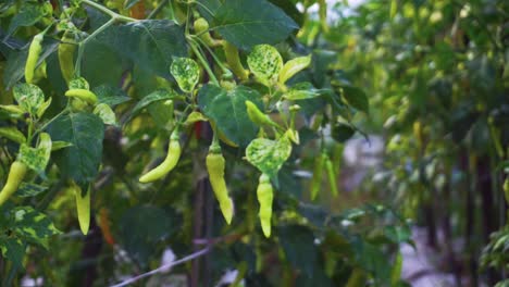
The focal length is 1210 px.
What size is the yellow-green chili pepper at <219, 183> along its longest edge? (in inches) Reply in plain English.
At its longest, the yellow-green chili pepper at <219, 183> measures roughly 2.0 inches.

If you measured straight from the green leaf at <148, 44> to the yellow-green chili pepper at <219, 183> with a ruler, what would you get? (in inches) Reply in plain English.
Measured in 3D, the distance from the green leaf at <148, 44> to the yellow-green chili pepper at <219, 183> is 4.0 inches.

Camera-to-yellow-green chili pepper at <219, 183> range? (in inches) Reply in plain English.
The camera sees the yellow-green chili pepper at <219, 183> at a depth of 30.4 inches.

